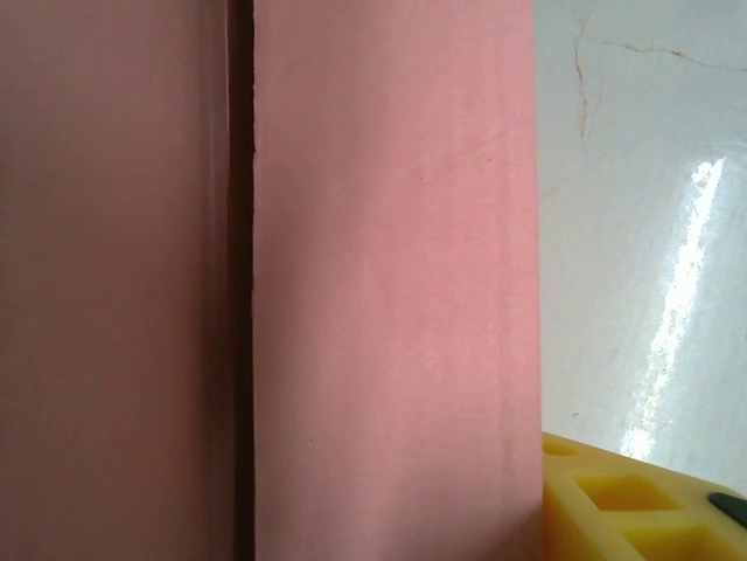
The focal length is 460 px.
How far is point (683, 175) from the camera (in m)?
0.161
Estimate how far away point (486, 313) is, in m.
0.056
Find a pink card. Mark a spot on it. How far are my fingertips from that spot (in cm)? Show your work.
Where the fingertips would meet: at (381, 450), depth ~ 9.4 cm
Pink card: at (398, 316), depth ~ 5.5 cm
Forward = object depth - fingertip depth = 5.5 - 9.4 = -3.9 cm
Right of the fingertips ~ 0.1 cm
Down from the fingertips ~ -3.1 cm
Straight-line distance = sqrt(forward**2 + right**2 + down**2) = sqrt((-3.9)**2 + 0.1**2 + (-3.1)**2) = 5.0 cm
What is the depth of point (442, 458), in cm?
5.6
